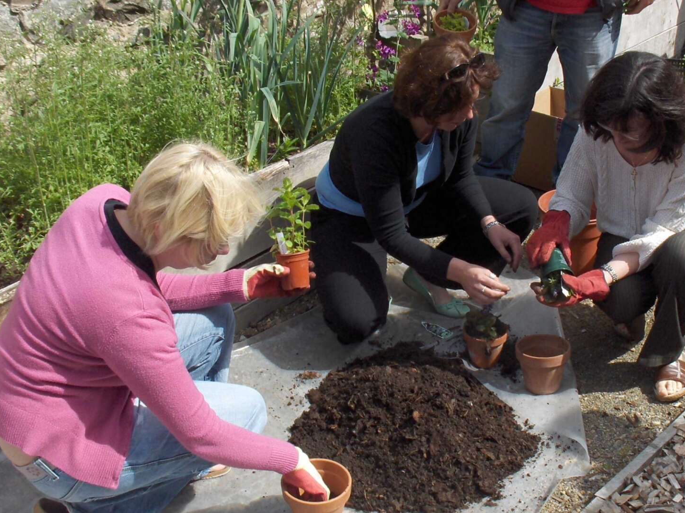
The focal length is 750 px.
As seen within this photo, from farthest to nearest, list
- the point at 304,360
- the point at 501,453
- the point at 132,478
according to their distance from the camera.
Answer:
the point at 304,360 > the point at 501,453 > the point at 132,478

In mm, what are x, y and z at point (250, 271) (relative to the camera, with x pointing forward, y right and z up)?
(2388, -291, -47)

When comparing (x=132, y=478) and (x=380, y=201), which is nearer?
(x=132, y=478)

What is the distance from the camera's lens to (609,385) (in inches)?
109

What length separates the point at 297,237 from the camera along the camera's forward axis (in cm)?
268

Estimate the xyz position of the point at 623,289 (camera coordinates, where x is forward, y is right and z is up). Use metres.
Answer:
(2.64, 1.00, -0.12)

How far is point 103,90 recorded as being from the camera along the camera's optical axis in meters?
2.84

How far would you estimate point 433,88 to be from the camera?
2436mm

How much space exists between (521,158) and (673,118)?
1728 mm

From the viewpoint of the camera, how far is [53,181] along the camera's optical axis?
8.51 feet

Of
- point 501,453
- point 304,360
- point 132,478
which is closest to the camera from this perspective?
point 132,478

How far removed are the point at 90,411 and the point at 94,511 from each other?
14.6 inches

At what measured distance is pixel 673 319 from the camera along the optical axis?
2.57 meters

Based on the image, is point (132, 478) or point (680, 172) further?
point (680, 172)

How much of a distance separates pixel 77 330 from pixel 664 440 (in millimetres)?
1832

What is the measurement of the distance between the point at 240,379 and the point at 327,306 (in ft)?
1.39

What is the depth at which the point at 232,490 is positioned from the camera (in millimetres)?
2353

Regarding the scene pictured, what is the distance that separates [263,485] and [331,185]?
1174 millimetres

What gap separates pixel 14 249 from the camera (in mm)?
2661

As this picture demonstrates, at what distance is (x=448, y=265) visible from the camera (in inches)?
104

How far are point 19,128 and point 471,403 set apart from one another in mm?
1799

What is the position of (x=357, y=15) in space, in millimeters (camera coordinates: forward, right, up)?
(4199, 85, 1348)
